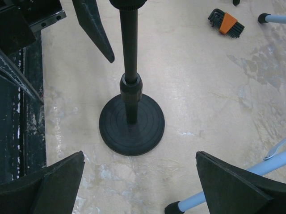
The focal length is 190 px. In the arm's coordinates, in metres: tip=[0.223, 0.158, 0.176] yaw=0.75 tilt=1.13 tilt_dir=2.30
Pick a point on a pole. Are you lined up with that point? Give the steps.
Pole: at (131, 121)
Spot straight below the gripper: (135, 174)
Error right in the picture ~ -0.007 m
Error up in the picture ~ 0.075 m
Picture right, in the arm's axes = (cos(yaw), sin(yaw)) = (cos(0.75), sin(0.75)) = (0.732, 0.682)
Picture up, in the arm's axes = (-sin(yaw), cos(yaw)) = (-0.682, 0.732)
Move = error right * picture right + error up * picture up = -0.007 * (0.732, 0.682) + 0.075 * (-0.682, 0.732) = (-0.056, 0.050) m
Goal = tip + move = (0.223, 0.158) + (-0.056, 0.050) = (0.167, 0.208) m
Distance to move = sqrt((-0.056)**2 + 0.050**2) = 0.075 m
Lined up (within 0.02 m)? 0.075 >= 0.02, so no
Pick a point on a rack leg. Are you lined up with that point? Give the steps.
Rack leg: at (262, 163)
Spot straight below the gripper: (135, 174)
Error right in the picture ~ 0.139 m
Error up in the picture ~ 0.003 m
Picture right, in the arm's axes = (cos(yaw), sin(yaw)) = (cos(0.75), sin(0.75)) = (0.732, 0.682)
Picture up, in the arm's axes = (-sin(yaw), cos(yaw)) = (-0.682, 0.732)
Move = error right * picture right + error up * picture up = 0.139 * (0.732, 0.682) + 0.003 * (-0.682, 0.732) = (0.100, 0.097) m
Goal = tip + move = (0.223, 0.158) + (0.100, 0.097) = (0.323, 0.255) m
Distance to move = sqrt(0.100**2 + 0.097**2) = 0.139 m
Lined up (within 0.02 m)? 0.139 >= 0.02, so no
